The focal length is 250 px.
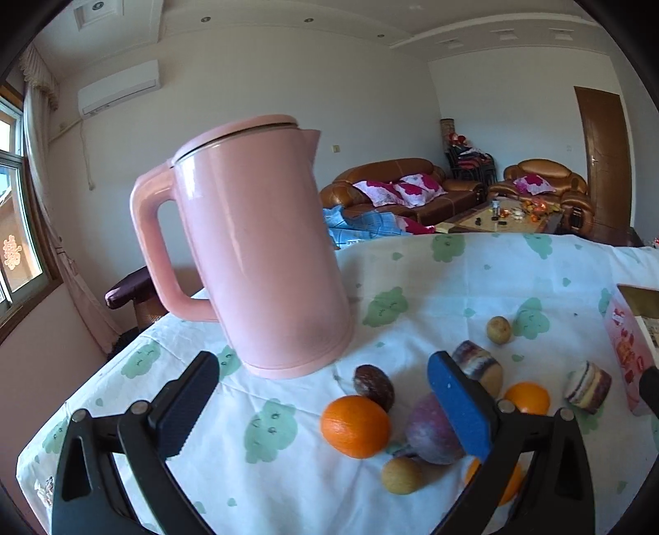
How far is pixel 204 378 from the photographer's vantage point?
8.8 cm

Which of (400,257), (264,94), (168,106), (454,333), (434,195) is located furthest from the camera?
(434,195)

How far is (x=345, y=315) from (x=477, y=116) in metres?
4.62

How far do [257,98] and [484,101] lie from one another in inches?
139.56

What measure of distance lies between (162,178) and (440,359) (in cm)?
24.4

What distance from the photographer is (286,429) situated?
178 millimetres

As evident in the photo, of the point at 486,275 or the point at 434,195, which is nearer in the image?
the point at 486,275

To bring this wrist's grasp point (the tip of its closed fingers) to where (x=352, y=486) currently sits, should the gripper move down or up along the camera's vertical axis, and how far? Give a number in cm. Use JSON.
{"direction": "down", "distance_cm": 10.0}

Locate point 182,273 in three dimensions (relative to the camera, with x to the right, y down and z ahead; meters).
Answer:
(-1.277, -0.070, 2.048)

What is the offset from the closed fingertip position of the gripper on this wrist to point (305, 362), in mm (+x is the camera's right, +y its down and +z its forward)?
(-15, 42, 99)

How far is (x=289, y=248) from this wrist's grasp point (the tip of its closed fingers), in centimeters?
9.6

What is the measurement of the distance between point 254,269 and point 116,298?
175.4 centimetres

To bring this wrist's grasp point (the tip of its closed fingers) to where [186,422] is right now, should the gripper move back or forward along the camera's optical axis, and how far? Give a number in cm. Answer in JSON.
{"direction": "back", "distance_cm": 6.2}

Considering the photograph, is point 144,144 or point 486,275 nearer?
point 486,275

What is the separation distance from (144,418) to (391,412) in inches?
6.76

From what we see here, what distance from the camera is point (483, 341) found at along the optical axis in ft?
0.69

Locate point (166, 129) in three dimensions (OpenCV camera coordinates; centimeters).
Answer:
(-139.4, -136.2, 163.0)

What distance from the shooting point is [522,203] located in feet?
4.96

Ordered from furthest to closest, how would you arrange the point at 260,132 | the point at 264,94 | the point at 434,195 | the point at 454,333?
the point at 434,195 → the point at 264,94 → the point at 454,333 → the point at 260,132

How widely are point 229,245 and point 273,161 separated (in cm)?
7.4

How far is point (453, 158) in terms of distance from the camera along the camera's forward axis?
10.816ft

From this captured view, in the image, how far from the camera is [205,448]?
16.4 centimetres

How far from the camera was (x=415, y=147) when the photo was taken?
127.36 inches

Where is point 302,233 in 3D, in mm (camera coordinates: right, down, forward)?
(-16, -40, 205)

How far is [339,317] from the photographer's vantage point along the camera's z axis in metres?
0.25

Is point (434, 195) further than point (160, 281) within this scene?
Yes

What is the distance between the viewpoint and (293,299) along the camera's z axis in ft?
0.70
